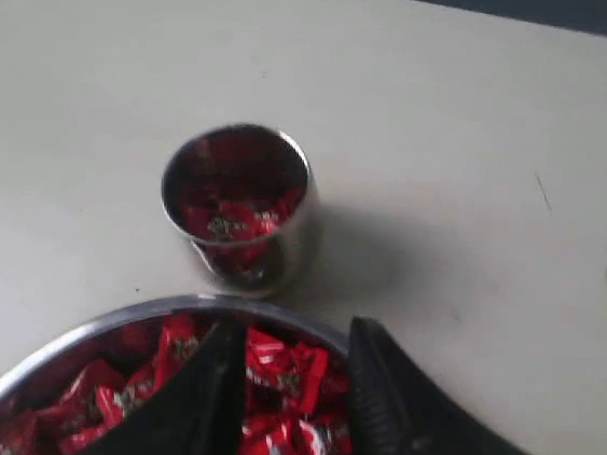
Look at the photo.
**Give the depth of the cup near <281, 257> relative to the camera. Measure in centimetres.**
24.0

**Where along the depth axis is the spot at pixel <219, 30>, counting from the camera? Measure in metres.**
0.382

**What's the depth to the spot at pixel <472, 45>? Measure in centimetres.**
35.7

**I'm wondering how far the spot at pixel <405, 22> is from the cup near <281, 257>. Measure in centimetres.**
22.1

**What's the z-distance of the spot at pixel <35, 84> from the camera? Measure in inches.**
14.6

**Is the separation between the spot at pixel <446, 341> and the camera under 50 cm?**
yes

